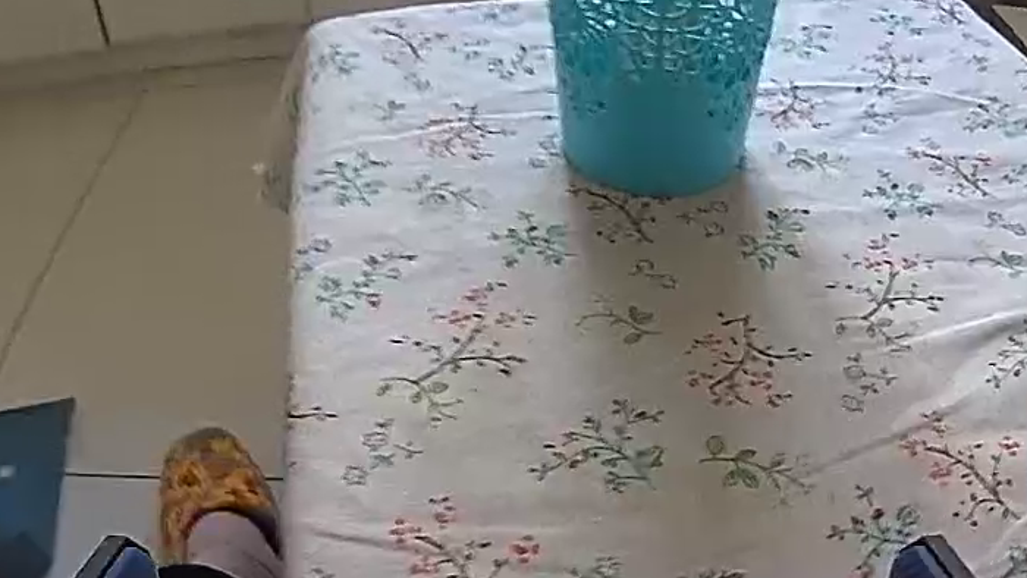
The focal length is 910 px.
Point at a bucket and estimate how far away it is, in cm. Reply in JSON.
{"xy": [658, 3], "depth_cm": 38.3}
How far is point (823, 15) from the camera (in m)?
0.62
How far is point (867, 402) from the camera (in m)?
0.35
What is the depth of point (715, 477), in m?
0.33
